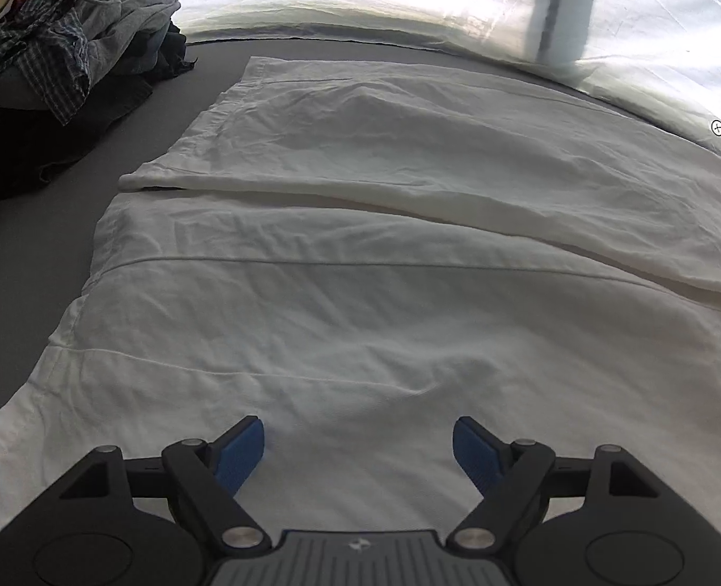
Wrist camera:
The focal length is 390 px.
Which has the larger distance to the camera, pixel (502,519) or the white garment at (359,274)? Tell me briefly.
The white garment at (359,274) lies farther out.

Which of these two is further from the camera: pixel (427,314), pixel (622,64)? Tell me briefly.
The farther one is pixel (622,64).

What's the spatial distance between pixel (427,314) and pixel (286,62) in millimetres? Tell me briefly.
Estimated: 421 millimetres.

I'd like the distance from the camera to pixel (286,62). In millimetres, please. Tell me briefly.
445 millimetres, roughly.

Need depth of pixel (68,94) from the camera. In millimetres, please. Tell me briefly.
The camera is 282 millimetres from pixel (68,94).

